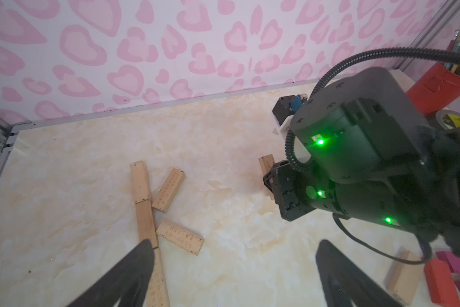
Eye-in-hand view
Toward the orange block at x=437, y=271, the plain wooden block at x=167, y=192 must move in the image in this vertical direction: down.
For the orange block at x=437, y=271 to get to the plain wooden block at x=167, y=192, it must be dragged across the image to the left.
